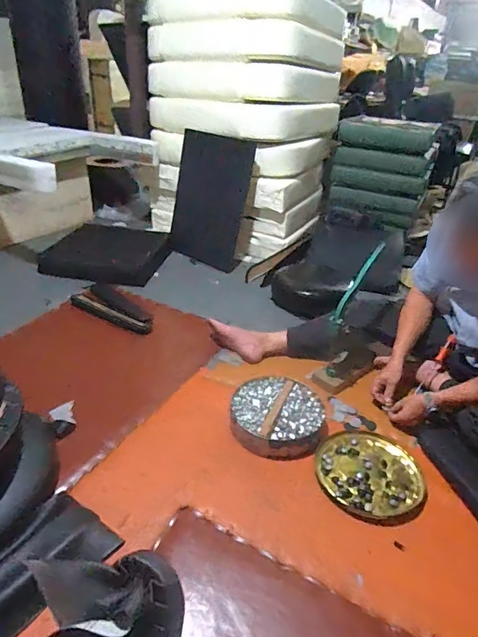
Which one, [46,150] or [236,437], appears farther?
[46,150]

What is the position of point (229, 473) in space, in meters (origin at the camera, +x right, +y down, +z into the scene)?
(-0.022, 0.365, 1.025)

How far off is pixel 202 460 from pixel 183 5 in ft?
6.26

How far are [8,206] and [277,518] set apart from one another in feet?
6.30

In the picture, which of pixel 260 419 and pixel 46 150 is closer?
pixel 260 419

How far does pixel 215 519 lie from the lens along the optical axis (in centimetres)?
95.5

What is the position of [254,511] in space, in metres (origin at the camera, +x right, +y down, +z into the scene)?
(0.035, 0.434, 0.981)

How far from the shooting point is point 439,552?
914mm

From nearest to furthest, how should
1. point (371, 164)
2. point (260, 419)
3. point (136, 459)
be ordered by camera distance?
point (136, 459) → point (260, 419) → point (371, 164)

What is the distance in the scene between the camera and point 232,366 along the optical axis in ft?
4.69

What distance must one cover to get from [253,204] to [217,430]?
3.814 feet

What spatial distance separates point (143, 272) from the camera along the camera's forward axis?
192.5 centimetres

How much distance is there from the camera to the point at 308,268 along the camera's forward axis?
206.9cm

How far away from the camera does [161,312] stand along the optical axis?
1578 mm

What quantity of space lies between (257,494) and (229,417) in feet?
0.69

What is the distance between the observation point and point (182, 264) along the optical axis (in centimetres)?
193.7

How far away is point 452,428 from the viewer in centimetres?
109.0

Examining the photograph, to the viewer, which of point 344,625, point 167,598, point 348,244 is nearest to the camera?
point 167,598

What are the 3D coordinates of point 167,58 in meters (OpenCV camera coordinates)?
(-0.300, -1.087, 1.830)

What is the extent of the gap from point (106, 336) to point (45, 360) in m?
0.21

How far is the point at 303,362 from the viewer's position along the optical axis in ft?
4.59

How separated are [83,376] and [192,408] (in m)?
0.47

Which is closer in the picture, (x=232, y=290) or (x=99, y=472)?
(x=99, y=472)
